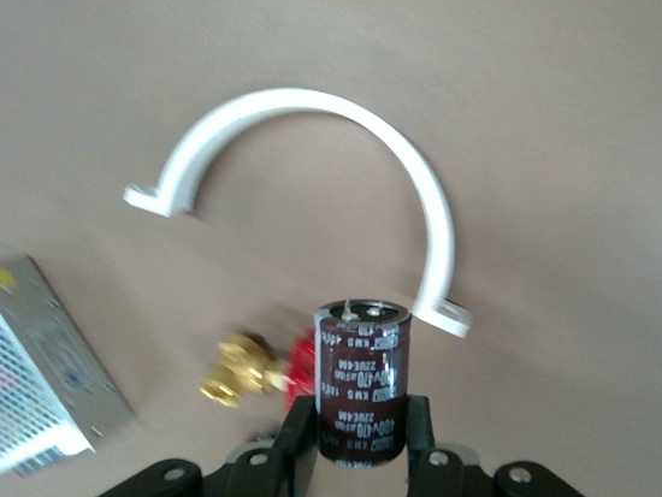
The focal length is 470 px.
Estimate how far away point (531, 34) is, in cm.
22.7
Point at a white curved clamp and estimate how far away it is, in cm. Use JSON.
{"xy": [330, 104], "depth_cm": 22.9}
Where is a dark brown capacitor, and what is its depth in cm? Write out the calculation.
Position in the image: (361, 384)
Endpoints: (362, 299), (362, 467)
Apparent size = 467 - 299 = 168 px
Physical size ≈ 5.2 cm
Depth = focal length * physical size / apparent size = 470 * 5.2 / 168 = 14.5 cm
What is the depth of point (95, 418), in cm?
29.3
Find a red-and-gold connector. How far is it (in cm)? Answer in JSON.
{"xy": [259, 366], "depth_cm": 26.2}
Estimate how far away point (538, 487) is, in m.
0.104
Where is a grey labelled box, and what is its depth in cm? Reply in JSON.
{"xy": [42, 366], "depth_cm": 27.9}
